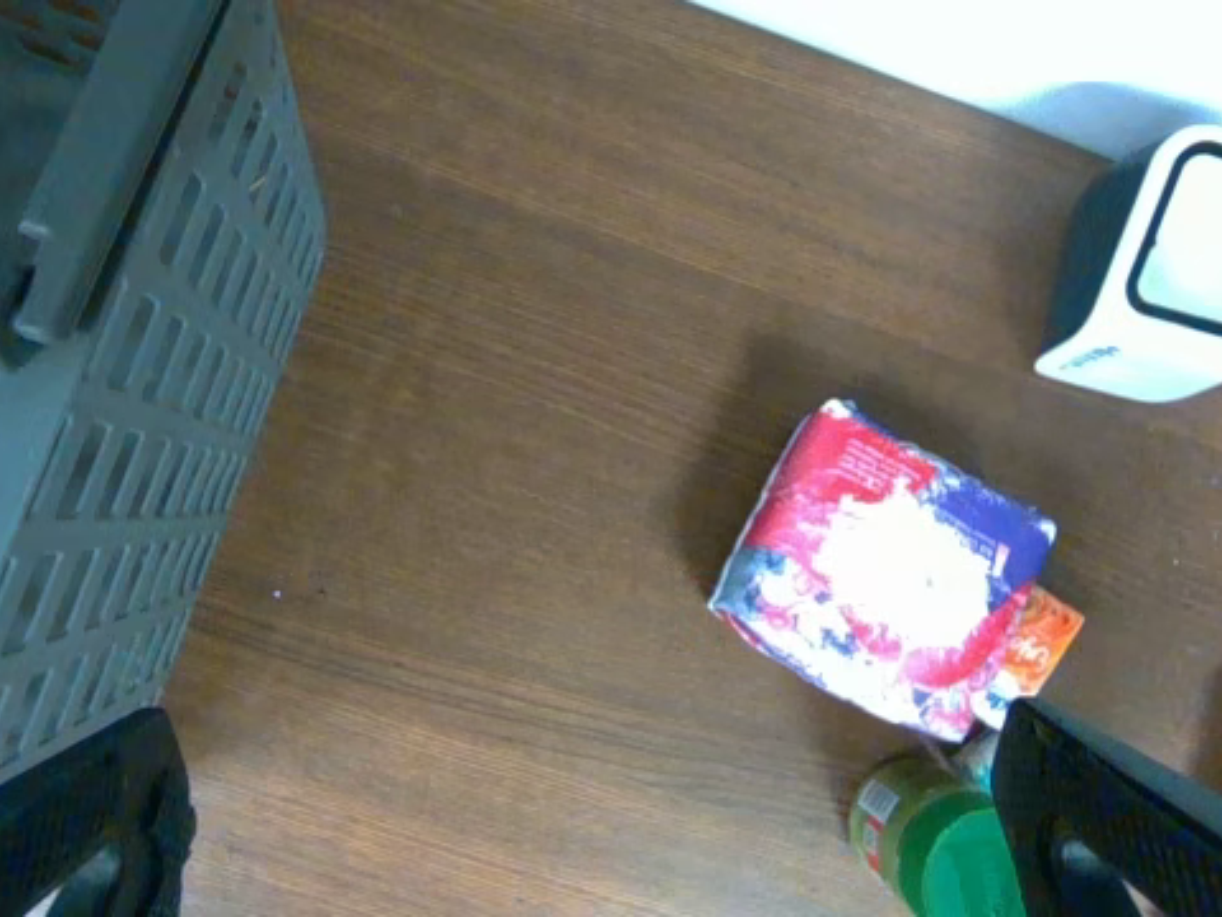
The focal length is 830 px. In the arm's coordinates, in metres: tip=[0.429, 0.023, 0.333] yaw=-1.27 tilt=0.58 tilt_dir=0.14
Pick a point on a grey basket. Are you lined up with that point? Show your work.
Grey basket: at (52, 227)
Where the gripper would land: (528, 597)
Gap right in the image: about -0.110 m
Gap up in the image: about 0.092 m
Image right, in the arm's axes = (cos(yaw), sin(yaw)) = (cos(-1.27), sin(-1.27)) = (0.296, -0.955)
Image up, in the arm's axes = (-sin(yaw), cos(yaw)) = (0.955, 0.296)
Move = gap right * image right + gap up * image up = -0.110 * (0.296, -0.955) + 0.092 * (0.955, 0.296) = (0.055, 0.132) m
Goal = tip + move = (0.429, 0.023) + (0.055, 0.132) = (0.484, 0.155) m
Length of the move = sqrt(0.055^2 + 0.132^2) = 0.143 m
Lined up (within 0.02 m)? 0.143 >= 0.02, so no
